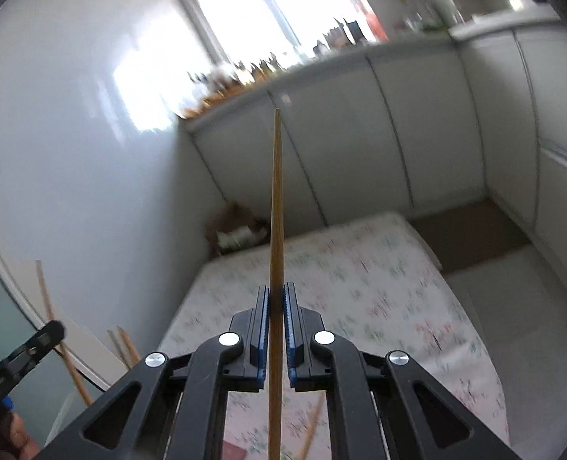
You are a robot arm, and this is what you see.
1. What is the distance between the camera and the spot at (159, 286), in cm?
64 centimetres
2. Quick one: depth of the spot at (264, 397), in cm?
29 centimetres
3. Guess how far the spot at (199, 266) is from the lens. In cm, please.
83 centimetres
4. Give me the depth of the spot at (257, 268). In cm, please.
59 centimetres
5. Tell me the distance between the camera and the spot at (313, 211). In cm, please.
102 centimetres
6. Give me the depth of the spot at (263, 255). In cm, please.
63 centimetres
7. How far would I have to move to get from the spot at (264, 397) to the spot at (159, 286) in a straight line, in cm?
50 centimetres
